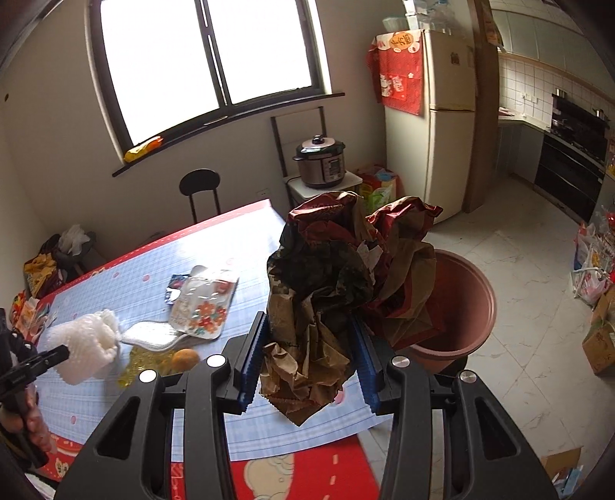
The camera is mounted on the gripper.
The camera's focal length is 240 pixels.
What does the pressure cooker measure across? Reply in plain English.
To fit around the pressure cooker, the fingers should spread 27.4 centimeters.

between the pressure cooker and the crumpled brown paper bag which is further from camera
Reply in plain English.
Looking at the pressure cooker and the crumpled brown paper bag, the one further back is the pressure cooker.

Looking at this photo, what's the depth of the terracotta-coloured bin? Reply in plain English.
The z-distance from the camera to the terracotta-coloured bin is 42.9 centimeters.

